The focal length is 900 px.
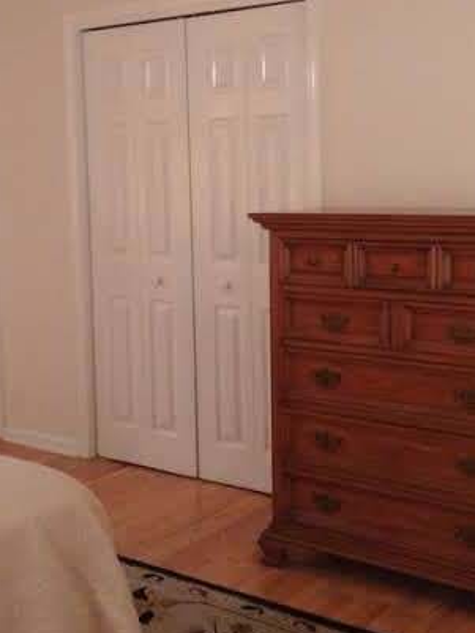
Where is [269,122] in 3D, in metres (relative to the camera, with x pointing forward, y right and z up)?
(3.43, 0.12, 0.75)

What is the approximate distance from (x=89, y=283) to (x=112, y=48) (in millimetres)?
1045

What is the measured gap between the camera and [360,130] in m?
3.19

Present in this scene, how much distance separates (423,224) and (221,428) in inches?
60.5

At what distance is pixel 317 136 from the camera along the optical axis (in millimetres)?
3281

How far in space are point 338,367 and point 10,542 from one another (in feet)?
4.59

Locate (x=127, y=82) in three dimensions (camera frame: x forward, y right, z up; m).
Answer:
(3.77, -0.47, 1.00)

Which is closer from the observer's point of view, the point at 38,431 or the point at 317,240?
the point at 317,240

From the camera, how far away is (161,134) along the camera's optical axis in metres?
3.71

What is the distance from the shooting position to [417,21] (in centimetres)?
303

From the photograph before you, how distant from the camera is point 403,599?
2839 millimetres

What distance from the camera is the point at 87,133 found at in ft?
12.9

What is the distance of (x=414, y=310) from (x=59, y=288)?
1960 millimetres

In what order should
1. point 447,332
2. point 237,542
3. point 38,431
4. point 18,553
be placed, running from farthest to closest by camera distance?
point 38,431 → point 237,542 → point 447,332 → point 18,553

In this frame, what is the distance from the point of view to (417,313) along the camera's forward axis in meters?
2.68

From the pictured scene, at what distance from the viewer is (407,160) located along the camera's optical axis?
122 inches

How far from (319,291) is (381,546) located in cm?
81

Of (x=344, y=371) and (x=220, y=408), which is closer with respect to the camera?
(x=344, y=371)

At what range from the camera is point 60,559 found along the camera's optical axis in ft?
5.84

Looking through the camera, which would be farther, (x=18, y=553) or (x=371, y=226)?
(x=371, y=226)

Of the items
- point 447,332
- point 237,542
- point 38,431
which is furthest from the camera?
point 38,431

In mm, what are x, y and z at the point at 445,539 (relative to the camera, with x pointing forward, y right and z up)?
(2726, 616, -657)

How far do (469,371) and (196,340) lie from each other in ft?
4.73
